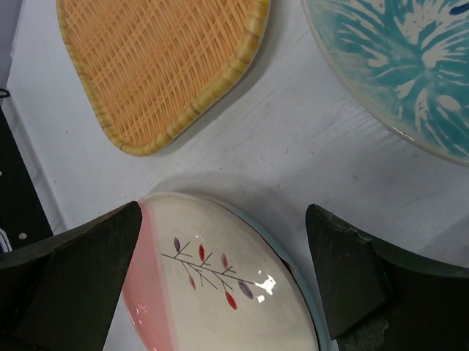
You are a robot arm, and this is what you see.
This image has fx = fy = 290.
How far must the jaws travel forward to reach the level of the woven plate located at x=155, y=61 in m? Answer: 0.130 m
Where does the woven plate sit laterally compared with the fingertips in m? Answer: left: 0.056 m
